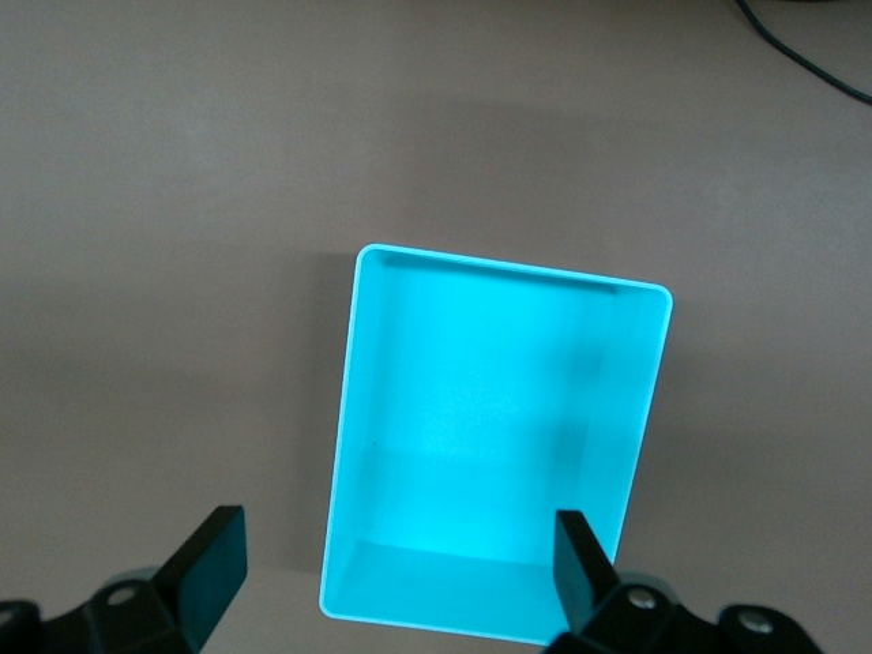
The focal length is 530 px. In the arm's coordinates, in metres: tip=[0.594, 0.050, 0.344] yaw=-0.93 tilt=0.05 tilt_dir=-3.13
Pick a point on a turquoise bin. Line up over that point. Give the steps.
Turquoise bin: at (497, 388)
Going straight down, the gripper lands at: (434, 338)
Error right in the image ~ 0.059 m
Error up in the image ~ -0.049 m
Image right, in the arm's axes = (cos(yaw), sin(yaw)) = (cos(-0.93), sin(-0.93)) = (0.598, -0.802)
Image up, in the arm's axes = (-sin(yaw), cos(yaw)) = (0.802, 0.598)
Move = error right * image right + error up * image up = 0.059 * (0.598, -0.802) + (-0.049) * (0.802, 0.598) = (-0.004, -0.077) m
New position = tip + move = (0.594, 0.050) + (-0.004, -0.077) = (0.590, -0.027) m
Length of the move = sqrt((-0.004)**2 + (-0.077)**2) = 0.077 m
Lined up before moving (within 0.02 m)? 0.077 >= 0.02, so no
